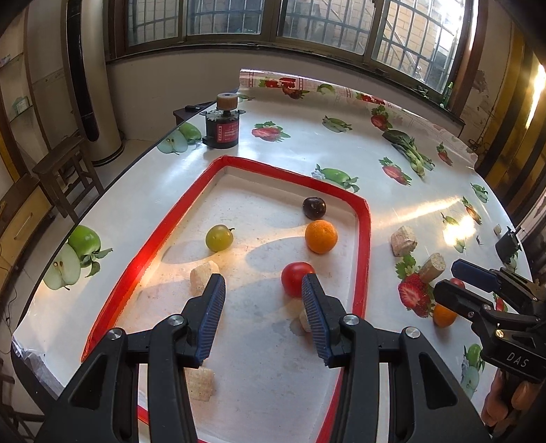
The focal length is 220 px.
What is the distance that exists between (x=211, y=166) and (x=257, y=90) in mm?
384

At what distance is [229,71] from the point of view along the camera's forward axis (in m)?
1.13

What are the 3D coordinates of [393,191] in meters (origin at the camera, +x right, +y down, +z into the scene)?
(0.215, -0.054, 0.336)

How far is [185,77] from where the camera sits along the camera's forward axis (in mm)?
1180

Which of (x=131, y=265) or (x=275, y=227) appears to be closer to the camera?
(x=131, y=265)

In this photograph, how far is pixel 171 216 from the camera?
20.4 centimetres

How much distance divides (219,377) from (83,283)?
0.17 m

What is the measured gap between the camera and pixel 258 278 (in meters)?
0.20

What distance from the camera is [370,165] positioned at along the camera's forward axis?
1.235ft

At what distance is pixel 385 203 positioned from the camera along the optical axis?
31.0cm

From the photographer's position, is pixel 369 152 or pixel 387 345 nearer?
pixel 387 345

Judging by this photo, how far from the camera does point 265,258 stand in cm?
21.8

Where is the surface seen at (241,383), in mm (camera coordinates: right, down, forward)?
(-24, 132, 136)

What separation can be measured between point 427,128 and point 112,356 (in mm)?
793

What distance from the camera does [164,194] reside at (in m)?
0.26

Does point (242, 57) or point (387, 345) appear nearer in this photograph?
point (387, 345)

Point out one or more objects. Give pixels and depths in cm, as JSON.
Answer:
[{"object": "red-rimmed tray", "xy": [364, 239], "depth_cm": 23.0}]

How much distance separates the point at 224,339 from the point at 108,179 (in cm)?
174.2
